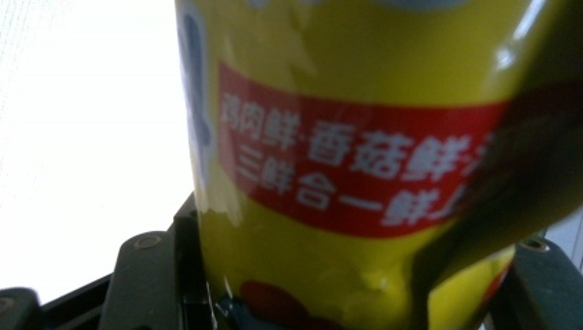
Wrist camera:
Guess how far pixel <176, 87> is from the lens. Estimated at 324 millimeters.
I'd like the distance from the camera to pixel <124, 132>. The depth is 255 millimeters.
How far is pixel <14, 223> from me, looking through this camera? Estimated at 175 millimeters.
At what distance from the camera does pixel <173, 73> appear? The camera is 312 millimeters from pixel <173, 73>.
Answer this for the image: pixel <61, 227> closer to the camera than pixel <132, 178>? yes
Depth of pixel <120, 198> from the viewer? Pixel <120, 198> sits about 268 millimeters away.
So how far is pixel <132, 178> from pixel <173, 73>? ~116 millimeters
